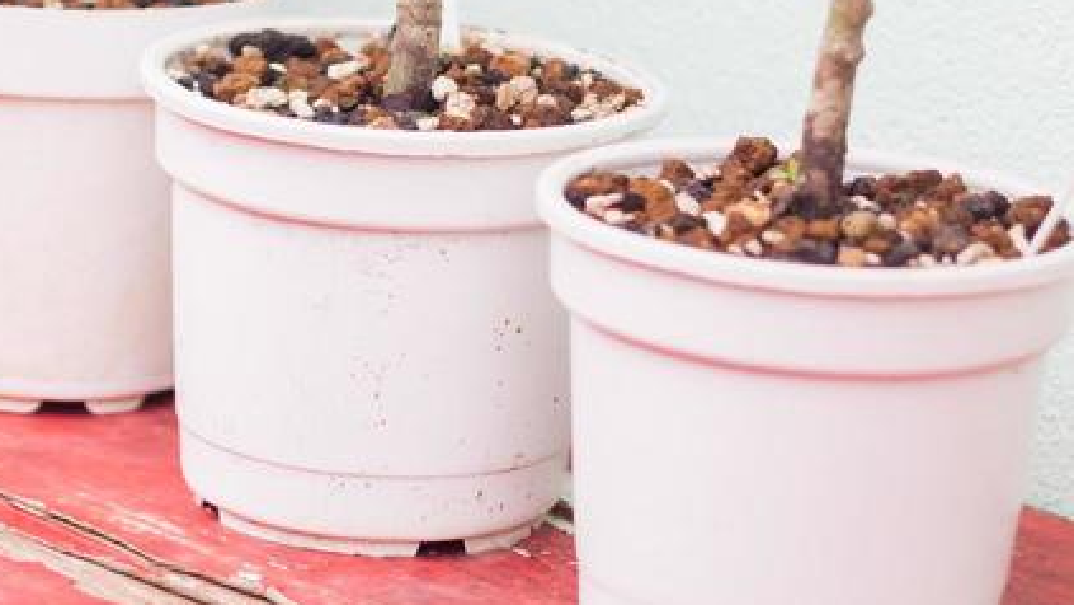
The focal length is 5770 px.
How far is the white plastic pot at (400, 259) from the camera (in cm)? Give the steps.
Edges: (366, 26), (366, 556)
Real span ~ 9.7 cm
Apparent span = 556 - 26 = 530 px
Distance from the camera = focal length * real span / apparent span = 5770 * 9.7 / 530 = 105.6 cm
